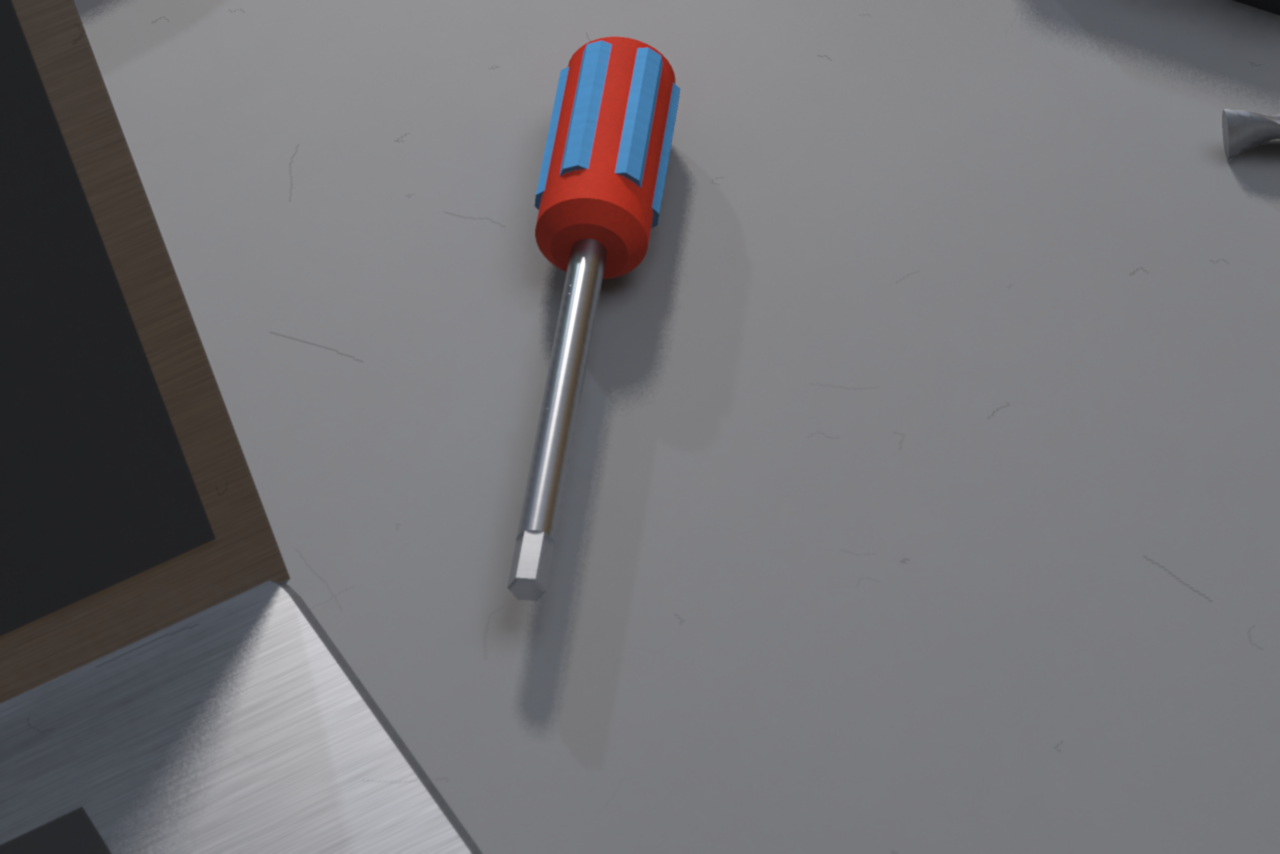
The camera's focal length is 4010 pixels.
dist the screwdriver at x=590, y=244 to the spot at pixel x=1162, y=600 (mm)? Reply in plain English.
They're about 114 mm apart.
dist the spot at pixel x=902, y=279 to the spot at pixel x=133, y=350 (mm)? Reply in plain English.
They're about 142 mm apart.
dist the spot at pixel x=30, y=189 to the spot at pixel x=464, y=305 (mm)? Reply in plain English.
They're about 103 mm apart.
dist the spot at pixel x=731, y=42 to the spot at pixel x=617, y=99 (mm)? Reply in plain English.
They're about 45 mm apart.
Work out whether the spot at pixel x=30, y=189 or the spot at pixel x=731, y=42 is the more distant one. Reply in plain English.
That would be the spot at pixel x=731, y=42.
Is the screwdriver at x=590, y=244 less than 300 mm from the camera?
No.
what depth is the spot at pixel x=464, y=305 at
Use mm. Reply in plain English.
Its depth is about 681 mm.
